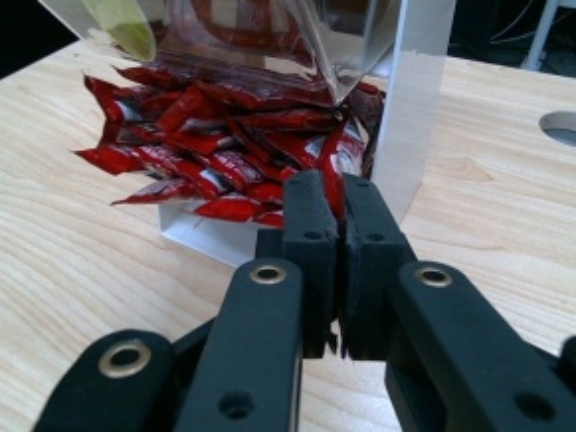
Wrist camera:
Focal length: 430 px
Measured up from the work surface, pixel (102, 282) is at 0 centimetres.
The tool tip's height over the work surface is 13 centimetres.
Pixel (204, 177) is 10 centimetres above the work surface.
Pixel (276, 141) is 11 centimetres above the work surface.
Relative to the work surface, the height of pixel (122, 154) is 10 centimetres.
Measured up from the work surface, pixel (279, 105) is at 12 centimetres.
